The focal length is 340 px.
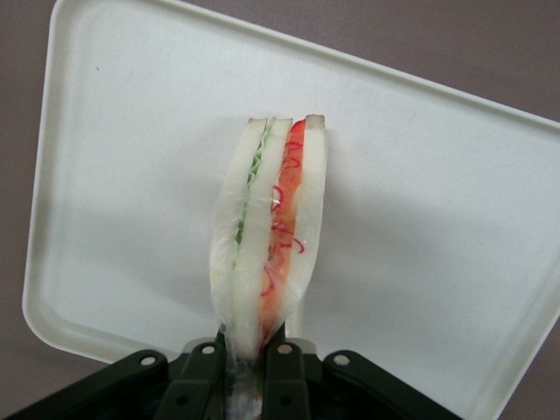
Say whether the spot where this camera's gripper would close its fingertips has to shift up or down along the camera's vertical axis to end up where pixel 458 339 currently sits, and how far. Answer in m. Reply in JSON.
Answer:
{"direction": "down", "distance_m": 0.044}

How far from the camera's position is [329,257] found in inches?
9.78

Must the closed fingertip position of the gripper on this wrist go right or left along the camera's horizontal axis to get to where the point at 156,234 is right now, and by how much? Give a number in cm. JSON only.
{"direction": "left", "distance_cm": 8.1}

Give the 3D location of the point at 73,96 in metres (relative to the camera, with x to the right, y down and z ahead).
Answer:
(-0.141, -0.079, 0.227)

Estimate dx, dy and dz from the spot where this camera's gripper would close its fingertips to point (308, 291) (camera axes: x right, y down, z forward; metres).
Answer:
(0.032, 0.006, 0.093)

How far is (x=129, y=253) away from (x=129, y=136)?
0.285 ft

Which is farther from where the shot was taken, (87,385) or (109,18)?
(109,18)

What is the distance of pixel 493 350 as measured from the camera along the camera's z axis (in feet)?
0.86

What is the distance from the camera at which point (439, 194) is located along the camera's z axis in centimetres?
23.3

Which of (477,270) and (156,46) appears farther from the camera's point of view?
(477,270)

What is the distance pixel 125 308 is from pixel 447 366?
259 mm

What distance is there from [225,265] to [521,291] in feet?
0.76

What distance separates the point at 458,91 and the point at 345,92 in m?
0.07

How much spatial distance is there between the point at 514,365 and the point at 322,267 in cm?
17.1

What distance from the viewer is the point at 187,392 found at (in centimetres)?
8.9

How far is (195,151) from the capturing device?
0.766ft

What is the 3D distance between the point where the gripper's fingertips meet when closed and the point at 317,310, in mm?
106

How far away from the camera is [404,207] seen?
0.776 ft

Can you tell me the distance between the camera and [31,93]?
0.757 feet

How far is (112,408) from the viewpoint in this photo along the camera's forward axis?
0.09 meters

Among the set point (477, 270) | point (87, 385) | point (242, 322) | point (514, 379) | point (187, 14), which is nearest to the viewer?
point (87, 385)

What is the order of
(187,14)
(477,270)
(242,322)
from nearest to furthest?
(242,322) → (187,14) → (477,270)

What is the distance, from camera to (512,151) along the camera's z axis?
0.733 ft

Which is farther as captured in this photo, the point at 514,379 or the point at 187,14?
the point at 514,379

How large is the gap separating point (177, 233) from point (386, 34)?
0.636ft

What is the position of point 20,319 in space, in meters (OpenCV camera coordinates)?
(-0.215, 0.086, 0.277)

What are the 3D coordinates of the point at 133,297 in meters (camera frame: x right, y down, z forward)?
(-0.116, 0.064, 0.264)
